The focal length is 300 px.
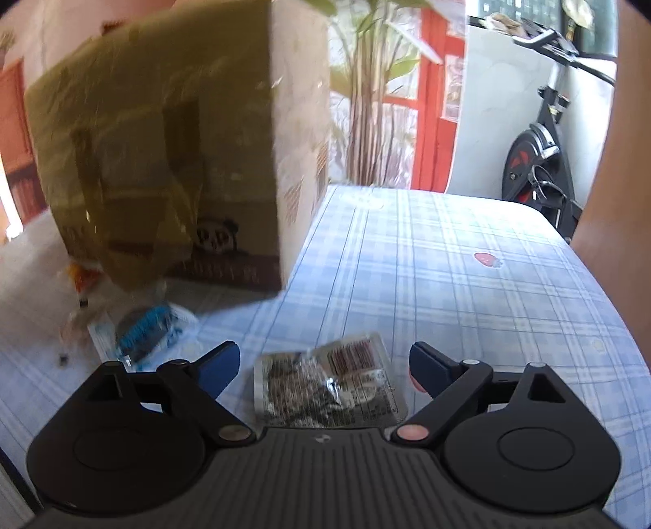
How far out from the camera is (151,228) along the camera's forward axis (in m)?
0.210

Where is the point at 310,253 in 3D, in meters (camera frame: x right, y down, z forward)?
(-0.011, -0.016, 0.283)

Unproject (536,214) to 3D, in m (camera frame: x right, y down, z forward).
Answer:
(0.327, -0.086, 0.375)

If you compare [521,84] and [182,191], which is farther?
[521,84]

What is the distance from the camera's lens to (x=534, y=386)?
0.230 ft

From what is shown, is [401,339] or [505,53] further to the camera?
[505,53]

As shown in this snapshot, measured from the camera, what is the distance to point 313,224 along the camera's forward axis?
32.5cm

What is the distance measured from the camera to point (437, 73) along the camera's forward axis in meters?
0.483

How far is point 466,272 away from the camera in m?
0.258

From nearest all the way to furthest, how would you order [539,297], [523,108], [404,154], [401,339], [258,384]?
[258,384] < [401,339] < [539,297] < [404,154] < [523,108]

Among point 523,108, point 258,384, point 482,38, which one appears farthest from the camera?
point 523,108

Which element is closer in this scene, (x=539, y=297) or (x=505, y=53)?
(x=539, y=297)

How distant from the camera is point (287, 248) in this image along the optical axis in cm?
22.7

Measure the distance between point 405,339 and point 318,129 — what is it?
0.193 metres

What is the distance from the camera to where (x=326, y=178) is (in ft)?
1.192

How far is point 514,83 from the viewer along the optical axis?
1.043 m

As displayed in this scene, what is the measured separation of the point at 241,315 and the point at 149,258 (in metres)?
0.089

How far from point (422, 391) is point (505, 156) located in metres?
1.540

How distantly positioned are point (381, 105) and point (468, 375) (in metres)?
0.566

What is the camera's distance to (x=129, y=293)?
231 millimetres

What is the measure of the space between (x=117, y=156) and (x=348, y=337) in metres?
0.211

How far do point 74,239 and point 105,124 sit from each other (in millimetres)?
162

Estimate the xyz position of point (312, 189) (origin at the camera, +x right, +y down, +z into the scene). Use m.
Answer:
(-0.009, -0.078, 0.286)
